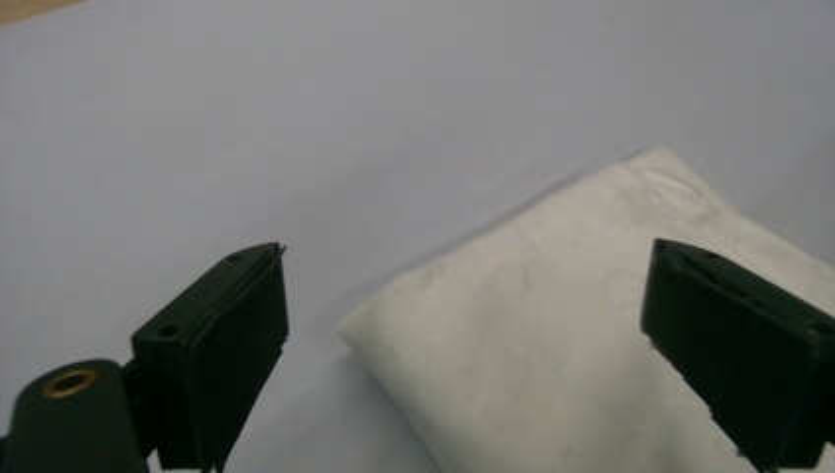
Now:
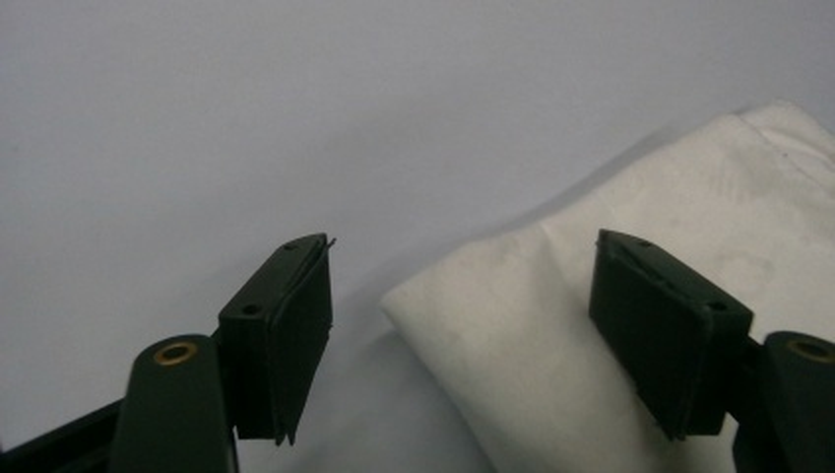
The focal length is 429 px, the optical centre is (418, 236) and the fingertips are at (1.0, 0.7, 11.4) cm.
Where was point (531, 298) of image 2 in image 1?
[456, 315]
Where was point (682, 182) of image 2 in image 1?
[582, 214]
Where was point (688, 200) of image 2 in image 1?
[587, 227]
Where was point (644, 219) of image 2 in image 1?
[554, 242]
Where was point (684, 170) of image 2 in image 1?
[584, 205]
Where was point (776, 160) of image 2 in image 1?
[651, 197]
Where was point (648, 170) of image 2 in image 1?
[557, 204]
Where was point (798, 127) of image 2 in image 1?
[671, 167]
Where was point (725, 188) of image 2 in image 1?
[615, 218]
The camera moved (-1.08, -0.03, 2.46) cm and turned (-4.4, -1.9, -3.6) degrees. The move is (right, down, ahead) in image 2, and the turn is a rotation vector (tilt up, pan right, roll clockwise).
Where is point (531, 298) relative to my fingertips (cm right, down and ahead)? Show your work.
In image 1: (456, 315)
Lens distortion: small
Corrected for the turn = (456, 315) rotated by (4.4, 1.9, 3.6) degrees = (466, 284)
Disparity in x = 466 - 531 = -65 px
Pixels from centre = 466 - 418 = 48 px
Depth = (focal length × move right - pixels from centre × move ahead) / disparity = (429 × (-1.08) - 48 × 2.46) / (-65) = (-463.32 - 118.08) / (-65) = -581.4 / (-65) = 8.9 cm
Right of the camera = (x - centre x) × depth / focal length = (531 - 418) × 8.9 / 429 = 2.3 cm
Down from the camera = (y - centre y) × depth / focal length = (298 - 236) × 8.9 / 429 = 1.3 cm
Offset = (right, down, depth) - fingertips = (2.3, 1.3, 8.9) - (1.0, 0.7, 11.4) = (1.3, 0.6, -2.5) cm
Would closing now pinch that exact spot? yes
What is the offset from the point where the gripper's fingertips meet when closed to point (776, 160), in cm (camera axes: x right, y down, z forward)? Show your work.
In image 1: (651, 197)
Lens distortion: small
Corrected for the turn = (651, 197) rotated by (4.4, 1.9, 3.6) degrees = (675, 178)
Disparity in x = 675 - 776 = -101 px
Pixels from centre = 675 - 418 = 257 px
Depth = (focal length × move right - pixels from centre × move ahead) / disparity = (429 × (-1.08) - 257 × 2.46) / (-101) = (-463.32 - 632.22) / (-101) = -1095.54 / (-101) = 10.8 cm
Right of the camera = (x - centre x) × depth / focal length = (776 - 418) × 10.8 / 429 = 9.0 cm
Down from the camera = (y - centre y) × depth / focal length = (160 - 236) × 10.8 / 429 = -1.9 cm
Offset = (right, down, depth) - fingertips = (9.0, -1.9, 10.8) - (1.0, 0.7, 11.4) = (8.0, -2.6, -0.6) cm
Would closing now pinch that exact spot? no
